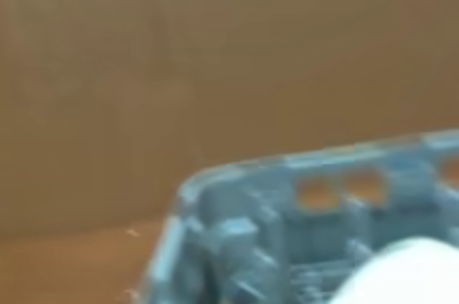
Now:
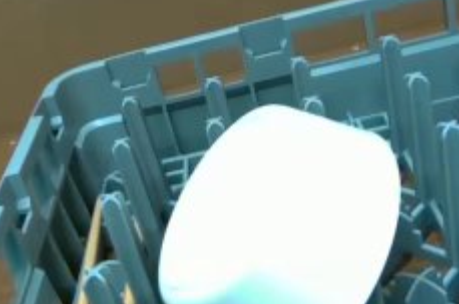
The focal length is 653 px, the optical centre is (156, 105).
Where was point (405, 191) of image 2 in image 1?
out of view
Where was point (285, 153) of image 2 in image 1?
[454, 300]
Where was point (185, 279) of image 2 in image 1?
out of view
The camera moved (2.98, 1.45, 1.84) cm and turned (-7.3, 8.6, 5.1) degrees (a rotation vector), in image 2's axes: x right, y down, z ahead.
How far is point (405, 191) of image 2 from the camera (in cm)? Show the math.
Same point in image 1: out of view, so can't triangulate
Depth by eye ≈ 37.3 cm
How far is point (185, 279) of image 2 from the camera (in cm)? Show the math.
Same point in image 1: out of view, so can't triangulate
Depth by eye ≈ 25.4 cm
